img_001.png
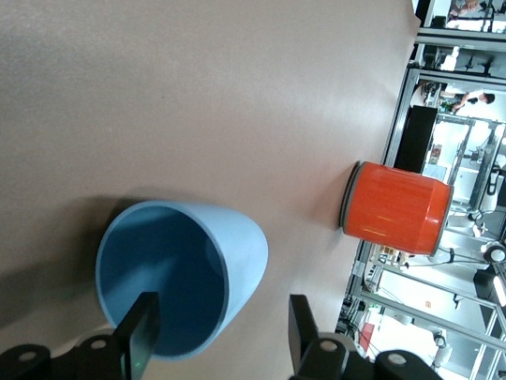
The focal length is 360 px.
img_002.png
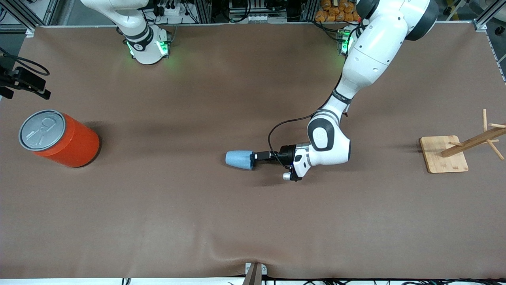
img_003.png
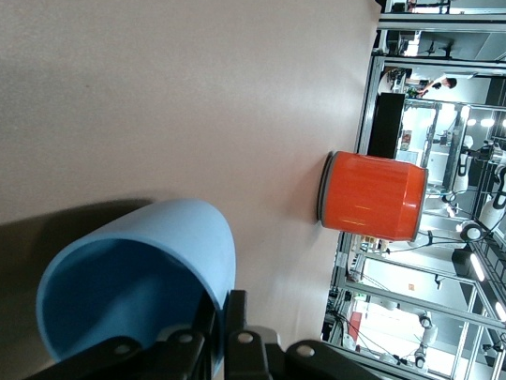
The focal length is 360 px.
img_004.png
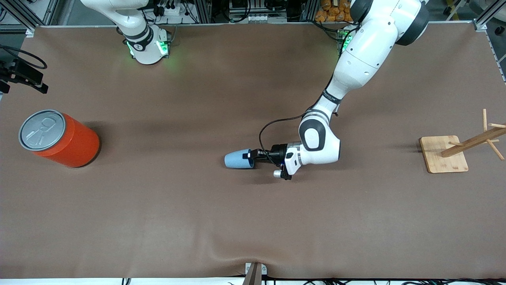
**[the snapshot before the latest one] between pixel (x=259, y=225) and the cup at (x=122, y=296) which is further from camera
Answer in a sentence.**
My answer is pixel (x=259, y=225).

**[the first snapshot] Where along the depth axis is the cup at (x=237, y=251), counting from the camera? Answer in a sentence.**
The cup at (x=237, y=251) sits about 0.188 metres away.

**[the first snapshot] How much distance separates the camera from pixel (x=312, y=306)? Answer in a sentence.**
Pixel (x=312, y=306) sits about 0.802 metres away.

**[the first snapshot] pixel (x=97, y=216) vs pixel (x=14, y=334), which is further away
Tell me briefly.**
Pixel (x=97, y=216), by depth.

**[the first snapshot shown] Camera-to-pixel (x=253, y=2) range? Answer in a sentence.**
It's roughly 0.263 metres from the lens.

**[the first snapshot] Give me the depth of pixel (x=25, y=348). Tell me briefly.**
Somewhere near 0.110 metres.

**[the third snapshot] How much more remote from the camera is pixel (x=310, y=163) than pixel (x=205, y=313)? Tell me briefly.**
Close to 0.512 metres.

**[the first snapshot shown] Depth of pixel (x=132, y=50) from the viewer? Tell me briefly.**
Around 0.174 metres.

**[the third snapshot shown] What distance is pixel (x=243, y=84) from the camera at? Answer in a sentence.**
The camera is 0.331 metres from pixel (x=243, y=84).

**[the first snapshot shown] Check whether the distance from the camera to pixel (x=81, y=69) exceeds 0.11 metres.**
Yes.

